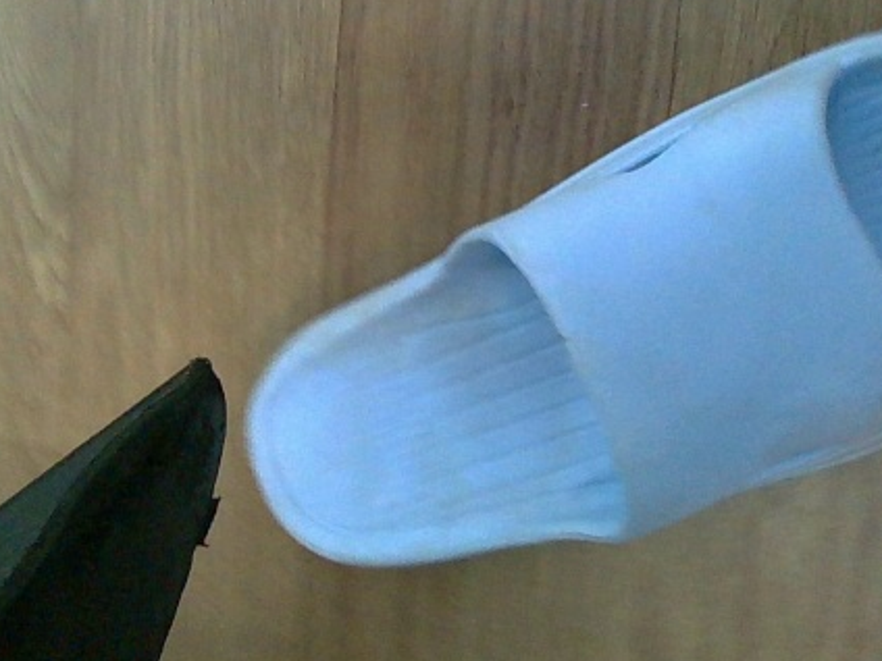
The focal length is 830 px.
The lateral shift required before the jaws line up with the slipper located at (699,323) is 1.5in right.
The fingertips would draw even with the slipper located at (699,323) after a forward move of 2.6in.
